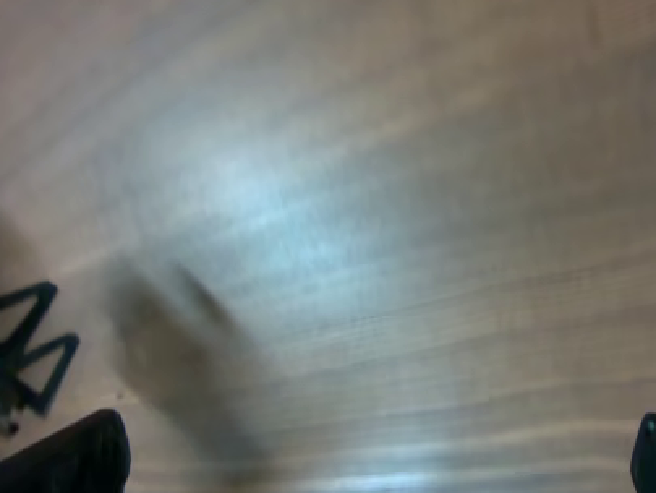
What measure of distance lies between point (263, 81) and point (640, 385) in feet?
1.189

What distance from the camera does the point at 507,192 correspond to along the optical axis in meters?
0.346

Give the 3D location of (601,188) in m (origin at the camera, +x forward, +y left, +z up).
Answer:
(0.315, -0.173, 0.036)

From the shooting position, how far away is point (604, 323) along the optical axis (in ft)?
1.046

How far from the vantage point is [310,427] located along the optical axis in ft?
1.464

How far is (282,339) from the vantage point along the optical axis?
45.4cm

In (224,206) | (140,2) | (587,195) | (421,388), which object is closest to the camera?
(587,195)

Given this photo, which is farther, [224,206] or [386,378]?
[224,206]

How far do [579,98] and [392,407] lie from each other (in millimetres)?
259

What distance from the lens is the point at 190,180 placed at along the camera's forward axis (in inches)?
19.65

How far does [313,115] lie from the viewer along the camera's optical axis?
42.4 centimetres

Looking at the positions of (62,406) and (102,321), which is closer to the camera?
(102,321)

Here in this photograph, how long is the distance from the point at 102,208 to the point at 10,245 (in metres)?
0.175

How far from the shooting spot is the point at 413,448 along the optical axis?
0.396m

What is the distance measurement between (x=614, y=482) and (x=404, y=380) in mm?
156

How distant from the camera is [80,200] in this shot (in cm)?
58.5

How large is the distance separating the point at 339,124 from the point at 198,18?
17.9 centimetres

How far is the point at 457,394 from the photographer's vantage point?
0.374 metres

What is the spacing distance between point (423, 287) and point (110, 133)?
1.195 feet

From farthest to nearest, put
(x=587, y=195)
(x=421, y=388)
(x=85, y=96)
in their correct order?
1. (x=85, y=96)
2. (x=421, y=388)
3. (x=587, y=195)

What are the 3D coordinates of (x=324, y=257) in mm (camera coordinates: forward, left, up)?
(427, 1, -8)

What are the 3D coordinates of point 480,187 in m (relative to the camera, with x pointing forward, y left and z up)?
(0.356, -0.106, 0.041)

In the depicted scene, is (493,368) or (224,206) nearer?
(493,368)
